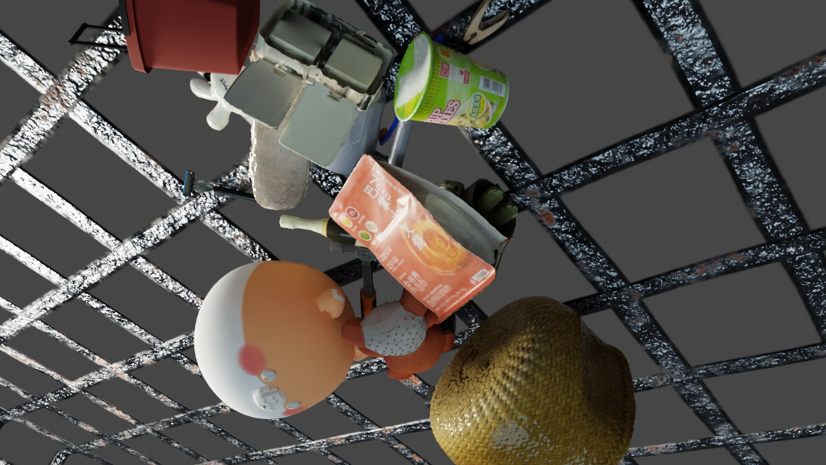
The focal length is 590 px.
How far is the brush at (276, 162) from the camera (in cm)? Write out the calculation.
Edge pixels: (279, 123), (279, 210)
True size across the view ~ 11.6 cm
Size in the image = 210 - 123 = 87 px
Distance from the camera = focal length * true size / size in the image = 590 * 11.6 / 87 = 78.7 cm
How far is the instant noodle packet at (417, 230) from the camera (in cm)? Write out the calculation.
Edge pixels: (353, 168), (483, 289)
True size across the view ~ 23.5 cm
Size in the image = sqrt((483 - 353)**2 + (289 - 168)**2) = 178 px
Distance from the camera = focal length * true size / size in the image = 590 * 23.5 / 178 = 77.9 cm
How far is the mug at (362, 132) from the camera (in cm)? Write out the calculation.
Edge pixels: (383, 88), (332, 172)
True size across the view ~ 12.5 cm
Size in the image = sqrt((383 - 332)**2 + (172 - 88)**2) = 98 px
Distance from the camera = focal length * true size / size in the image = 590 * 12.5 / 98 = 75.3 cm
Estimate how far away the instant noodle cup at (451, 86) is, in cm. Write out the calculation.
Edge pixels: (395, 82), (508, 82)
True size across the view ~ 12.9 cm
Size in the image = 508 - 395 = 113 px
Distance from the camera = focal length * true size / size in the image = 590 * 12.9 / 113 = 67.4 cm
